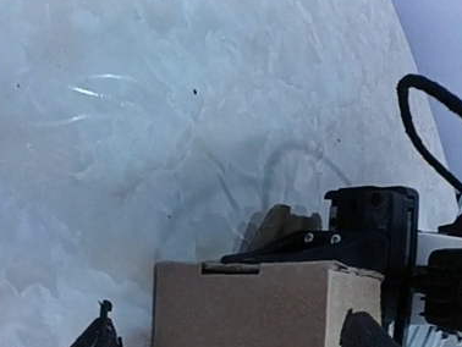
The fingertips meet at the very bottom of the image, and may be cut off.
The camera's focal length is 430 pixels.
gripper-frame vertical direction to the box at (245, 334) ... Down.
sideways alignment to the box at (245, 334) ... Right 0.006 metres.
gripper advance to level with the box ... 0.038 metres.
